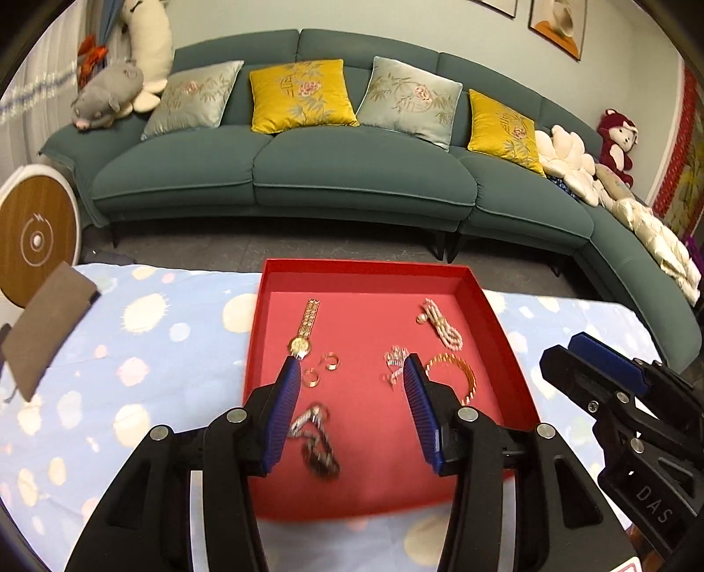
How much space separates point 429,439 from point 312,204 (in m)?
0.776

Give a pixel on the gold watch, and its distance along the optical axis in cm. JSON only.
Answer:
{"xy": [304, 326], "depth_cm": 27.6}

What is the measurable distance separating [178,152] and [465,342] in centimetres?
97.2

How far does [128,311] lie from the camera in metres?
0.252

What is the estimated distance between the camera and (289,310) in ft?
0.956

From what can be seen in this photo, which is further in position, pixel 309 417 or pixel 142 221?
pixel 142 221

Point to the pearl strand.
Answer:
(442, 324)

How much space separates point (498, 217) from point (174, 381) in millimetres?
954

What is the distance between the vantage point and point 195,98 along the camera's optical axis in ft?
2.497

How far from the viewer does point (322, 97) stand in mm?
861

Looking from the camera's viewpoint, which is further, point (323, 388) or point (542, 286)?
point (542, 286)

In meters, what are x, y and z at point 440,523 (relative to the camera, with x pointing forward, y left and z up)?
(0.157, -0.071, -0.186)

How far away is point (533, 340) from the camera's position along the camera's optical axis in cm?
30.8

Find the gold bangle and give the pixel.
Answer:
(456, 374)

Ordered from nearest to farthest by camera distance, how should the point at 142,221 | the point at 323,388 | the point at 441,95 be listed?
the point at 323,388 < the point at 441,95 < the point at 142,221

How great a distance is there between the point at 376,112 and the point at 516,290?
94.6 centimetres

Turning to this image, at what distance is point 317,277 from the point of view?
0.299 meters

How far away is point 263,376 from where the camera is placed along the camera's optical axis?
234mm

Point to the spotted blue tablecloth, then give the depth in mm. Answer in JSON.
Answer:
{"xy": [132, 352], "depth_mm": 219}

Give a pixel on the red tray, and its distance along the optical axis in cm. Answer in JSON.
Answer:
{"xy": [484, 317], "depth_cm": 27.8}

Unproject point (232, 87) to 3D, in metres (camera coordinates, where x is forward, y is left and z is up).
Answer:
(0.861, 0.538, 0.925)

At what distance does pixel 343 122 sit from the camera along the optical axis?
92.3 centimetres
